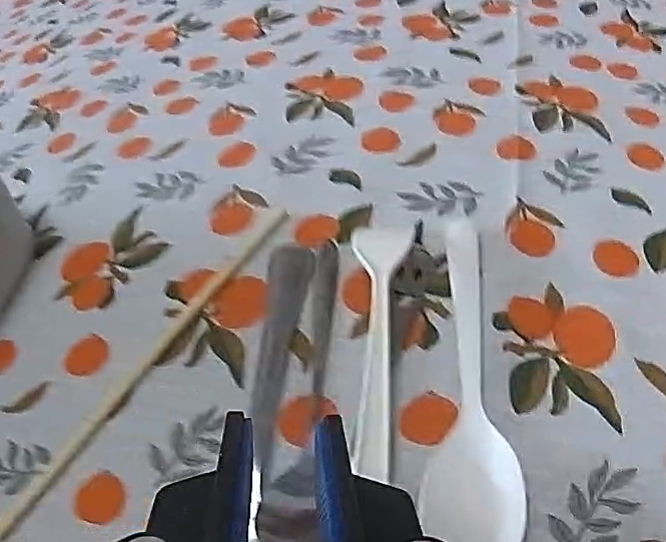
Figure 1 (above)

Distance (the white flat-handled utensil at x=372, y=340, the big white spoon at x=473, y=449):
5.8 centimeters
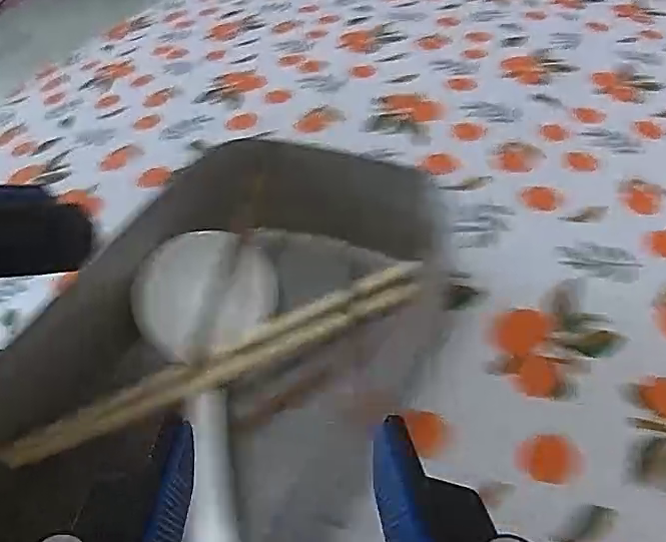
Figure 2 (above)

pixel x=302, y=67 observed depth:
45.5 centimeters
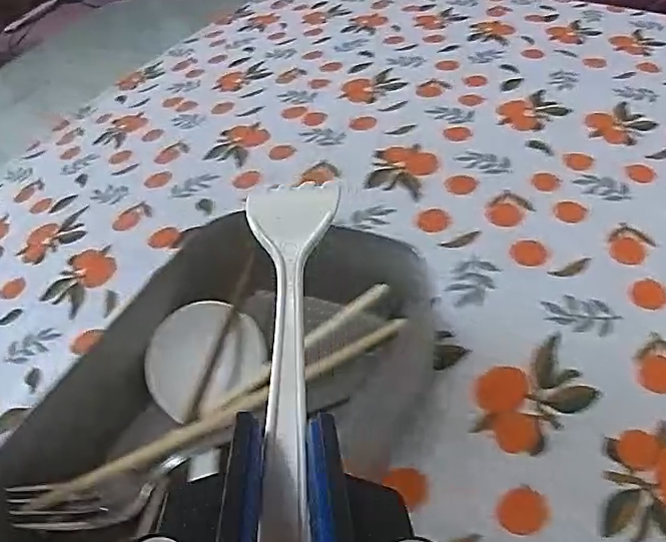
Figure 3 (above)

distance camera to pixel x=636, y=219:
32.9 centimeters
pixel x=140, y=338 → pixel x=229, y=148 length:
23.2 centimeters
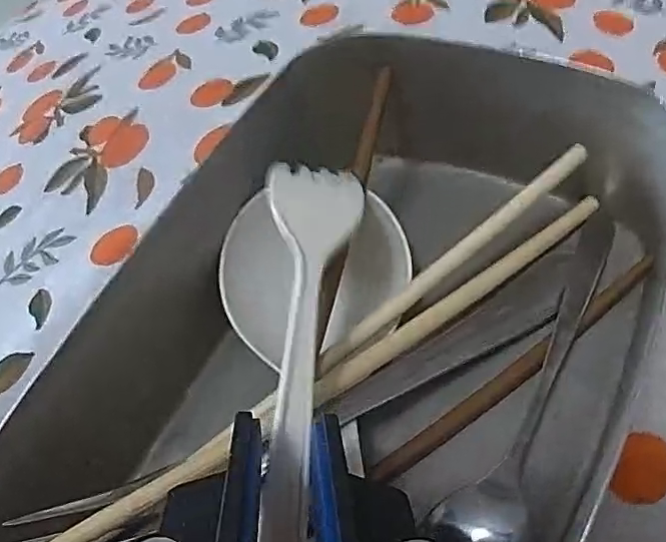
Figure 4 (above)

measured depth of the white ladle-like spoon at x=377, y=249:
17.3 centimeters
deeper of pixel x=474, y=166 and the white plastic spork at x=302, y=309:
pixel x=474, y=166
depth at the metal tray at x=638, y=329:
16.4 centimeters
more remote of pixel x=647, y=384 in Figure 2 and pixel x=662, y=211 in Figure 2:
pixel x=662, y=211 in Figure 2
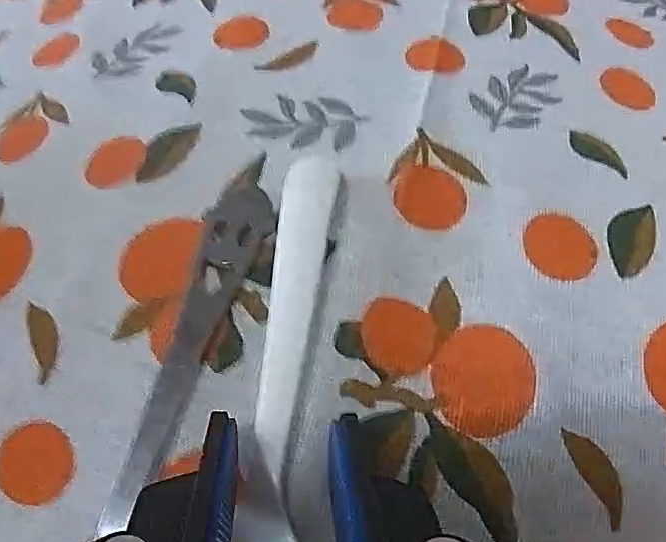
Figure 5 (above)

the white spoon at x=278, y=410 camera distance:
13.2 centimeters
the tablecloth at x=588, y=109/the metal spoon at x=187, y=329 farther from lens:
the tablecloth
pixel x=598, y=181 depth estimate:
16.8 centimeters
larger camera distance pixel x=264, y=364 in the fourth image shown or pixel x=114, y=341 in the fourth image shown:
pixel x=264, y=364 in the fourth image shown
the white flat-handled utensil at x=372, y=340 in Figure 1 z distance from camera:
22.9 centimeters
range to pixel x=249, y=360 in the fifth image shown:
14.2 centimeters
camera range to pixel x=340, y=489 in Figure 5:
10.3 centimeters
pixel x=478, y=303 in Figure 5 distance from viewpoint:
14.8 centimeters
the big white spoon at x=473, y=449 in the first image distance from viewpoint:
19.2 centimeters
